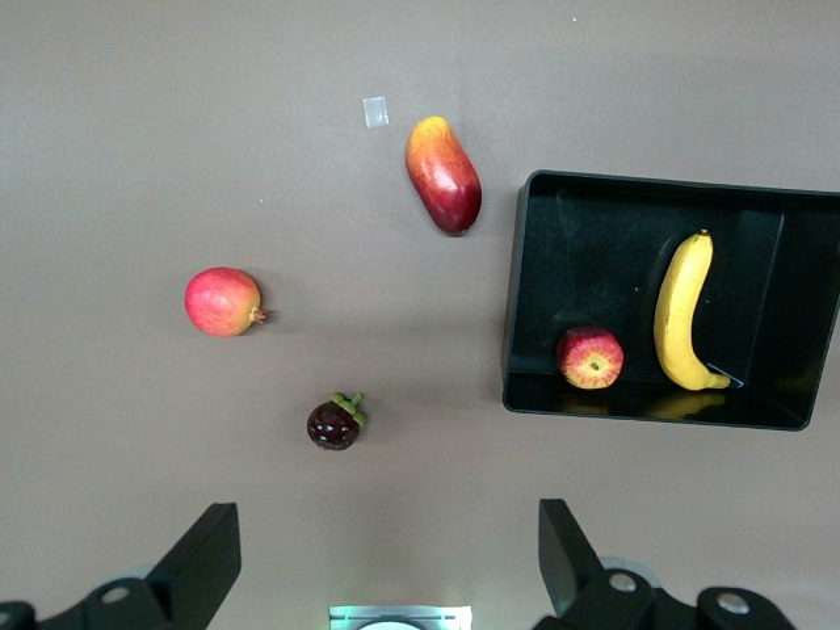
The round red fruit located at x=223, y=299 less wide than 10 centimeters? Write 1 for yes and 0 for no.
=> 1
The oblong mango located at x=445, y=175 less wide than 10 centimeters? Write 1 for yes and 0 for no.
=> 1
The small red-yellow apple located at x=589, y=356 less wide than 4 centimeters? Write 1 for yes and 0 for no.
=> 0
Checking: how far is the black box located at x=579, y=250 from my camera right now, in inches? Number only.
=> 22.9
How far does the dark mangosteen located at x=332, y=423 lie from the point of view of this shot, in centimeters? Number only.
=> 58.6
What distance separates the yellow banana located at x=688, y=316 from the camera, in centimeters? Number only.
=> 56.2
